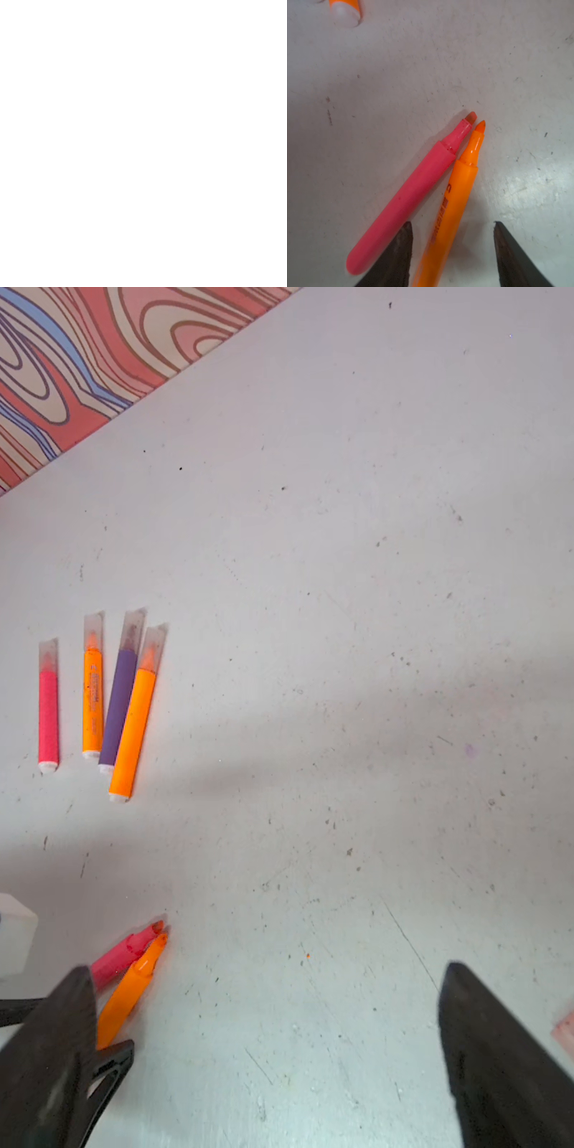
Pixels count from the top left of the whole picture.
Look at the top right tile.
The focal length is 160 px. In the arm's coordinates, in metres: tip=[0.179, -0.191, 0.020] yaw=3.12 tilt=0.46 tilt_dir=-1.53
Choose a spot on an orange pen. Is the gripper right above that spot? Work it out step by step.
Orange pen: at (460, 189)
Going straight down, the gripper lands at: (451, 231)
Gap right in the picture ≈ 0.005 m
Gap up in the picture ≈ 0.024 m
Picture right, in the arm's axes = (cos(yaw), sin(yaw)) = (cos(3.12), sin(3.12)) = (-1.000, 0.022)
Picture up, in the arm's axes = (-sin(yaw), cos(yaw)) = (-0.022, -1.000)
Move = gap right × picture right + gap up × picture up = 0.005 × (-1.000, 0.022) + 0.024 × (-0.022, -1.000) = (-0.006, -0.024) m
Target = tip + move = (0.179, -0.191) + (-0.006, -0.024) = (0.173, -0.215) m
Length of the move = √((-0.006)² + (-0.024)²) = 0.025 m
Lined up (within 0.02 m)? 0.025 ≥ 0.02, so no
